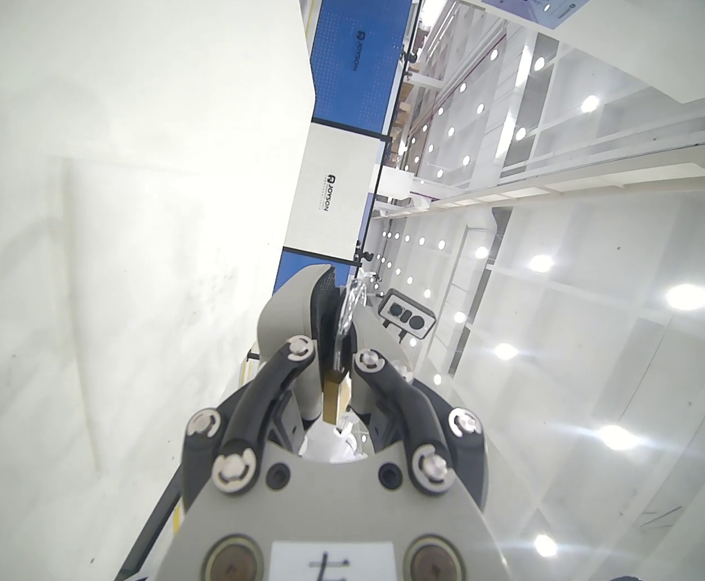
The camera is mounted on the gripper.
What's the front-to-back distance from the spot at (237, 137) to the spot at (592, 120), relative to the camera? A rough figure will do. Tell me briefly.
4.5 m, approximately.

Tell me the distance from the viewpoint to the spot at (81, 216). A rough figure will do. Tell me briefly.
It's roughly 0.1 m from the lens.

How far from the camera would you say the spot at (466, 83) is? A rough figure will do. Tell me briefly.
8.9 m from the camera.

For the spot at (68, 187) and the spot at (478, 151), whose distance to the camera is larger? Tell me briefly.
The spot at (478, 151) is more distant.

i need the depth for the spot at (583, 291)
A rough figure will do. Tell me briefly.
4.9 m, roughly.

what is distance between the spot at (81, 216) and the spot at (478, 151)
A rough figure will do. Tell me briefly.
Estimated: 9.7 m.

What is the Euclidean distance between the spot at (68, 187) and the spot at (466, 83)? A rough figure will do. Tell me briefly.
The distance is about 11.8 m.

